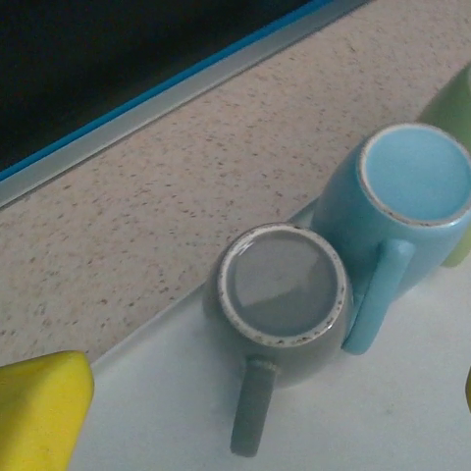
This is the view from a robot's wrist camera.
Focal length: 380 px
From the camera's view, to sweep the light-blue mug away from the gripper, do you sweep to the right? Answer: yes
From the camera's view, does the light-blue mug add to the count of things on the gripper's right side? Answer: yes
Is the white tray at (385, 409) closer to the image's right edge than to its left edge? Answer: yes
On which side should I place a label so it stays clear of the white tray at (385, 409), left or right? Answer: left
